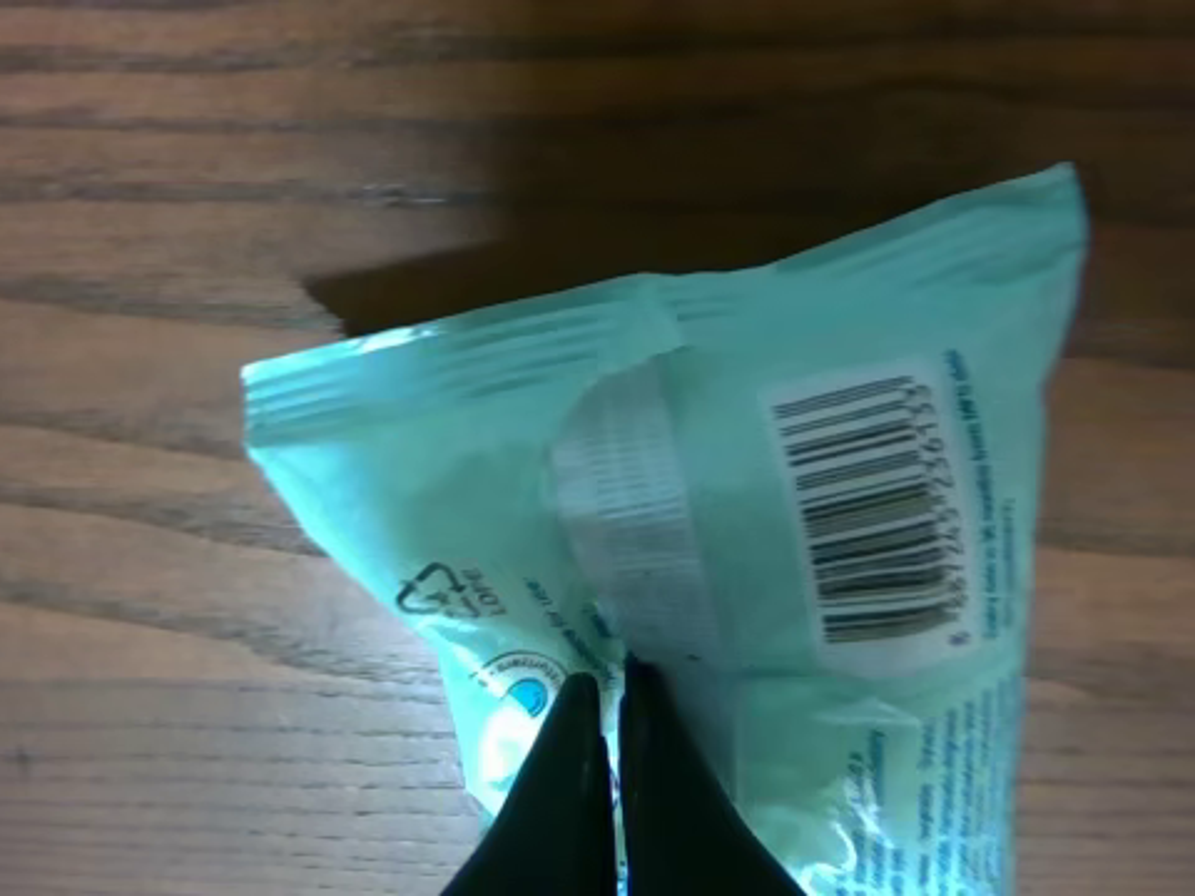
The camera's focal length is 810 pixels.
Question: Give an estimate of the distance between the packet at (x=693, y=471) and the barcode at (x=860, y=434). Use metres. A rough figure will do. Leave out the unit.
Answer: 0.02

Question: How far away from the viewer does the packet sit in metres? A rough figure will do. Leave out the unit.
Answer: 0.09

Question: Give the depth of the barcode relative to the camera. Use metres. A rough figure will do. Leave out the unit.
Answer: 0.09

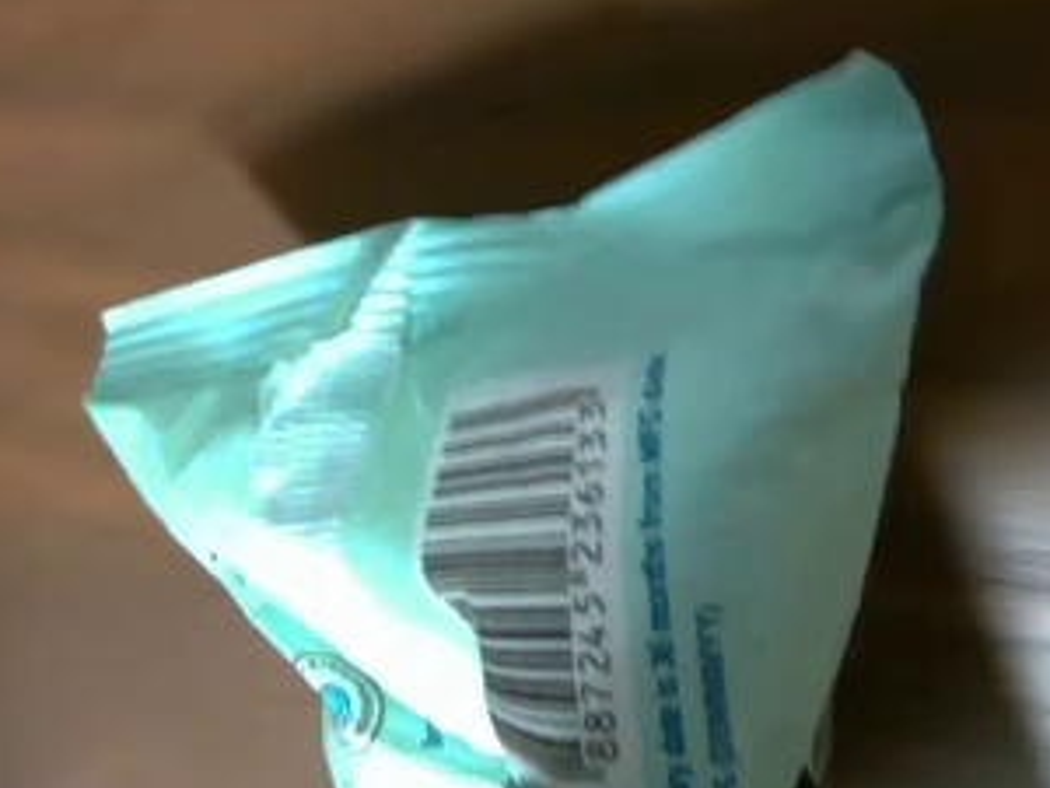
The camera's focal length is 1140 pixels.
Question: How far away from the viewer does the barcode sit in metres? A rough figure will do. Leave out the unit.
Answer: 0.08

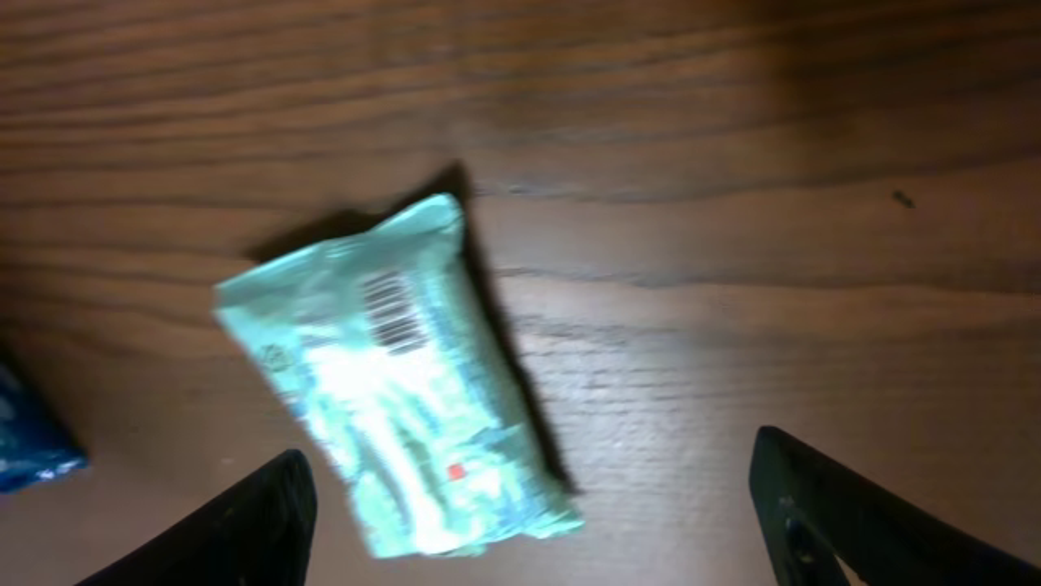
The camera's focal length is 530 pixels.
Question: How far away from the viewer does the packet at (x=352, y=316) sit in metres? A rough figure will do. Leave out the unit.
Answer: 0.15

